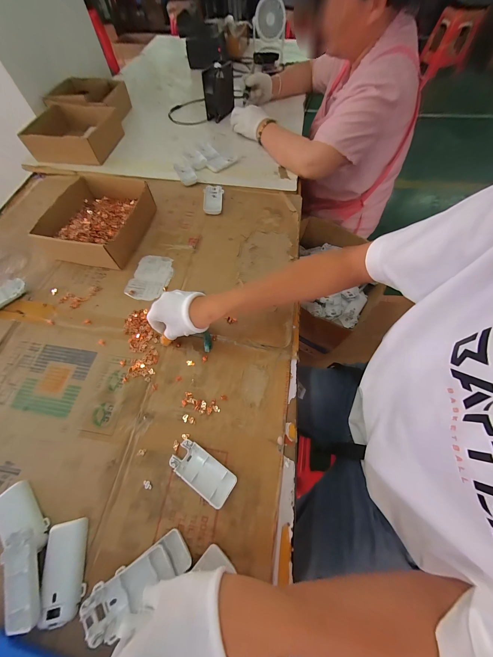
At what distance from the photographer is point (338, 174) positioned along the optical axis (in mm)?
699

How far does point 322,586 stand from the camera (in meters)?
0.246

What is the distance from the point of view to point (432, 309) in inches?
10.82

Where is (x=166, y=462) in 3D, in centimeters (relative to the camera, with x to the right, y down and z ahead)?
(-11.8, 19.9, 35.0)

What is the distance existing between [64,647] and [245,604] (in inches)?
9.03

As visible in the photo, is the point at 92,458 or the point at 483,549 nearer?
the point at 483,549

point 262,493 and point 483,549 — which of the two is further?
point 262,493

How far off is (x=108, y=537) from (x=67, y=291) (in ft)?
1.425

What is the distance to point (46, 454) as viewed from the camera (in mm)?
354

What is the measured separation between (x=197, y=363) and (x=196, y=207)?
1.320 ft

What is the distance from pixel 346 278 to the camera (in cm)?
36.7

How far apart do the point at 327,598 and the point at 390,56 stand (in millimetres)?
975

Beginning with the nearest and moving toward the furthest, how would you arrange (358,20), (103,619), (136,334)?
(103,619)
(136,334)
(358,20)

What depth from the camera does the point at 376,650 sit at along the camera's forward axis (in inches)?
8.51

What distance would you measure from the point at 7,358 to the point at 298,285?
0.523 metres

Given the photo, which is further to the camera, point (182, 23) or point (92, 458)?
point (182, 23)

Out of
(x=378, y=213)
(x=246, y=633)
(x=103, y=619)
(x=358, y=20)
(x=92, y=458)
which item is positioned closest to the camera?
(x=246, y=633)

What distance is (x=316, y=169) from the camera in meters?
0.617

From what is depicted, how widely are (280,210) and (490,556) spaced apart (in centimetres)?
63.9

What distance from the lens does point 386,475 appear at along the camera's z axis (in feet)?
1.081

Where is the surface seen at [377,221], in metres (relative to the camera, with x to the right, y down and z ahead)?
(0.464, -0.381, 0.839)

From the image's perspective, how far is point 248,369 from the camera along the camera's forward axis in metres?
0.416

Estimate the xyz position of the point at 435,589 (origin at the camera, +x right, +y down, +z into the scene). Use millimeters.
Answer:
(205, 283, 256)
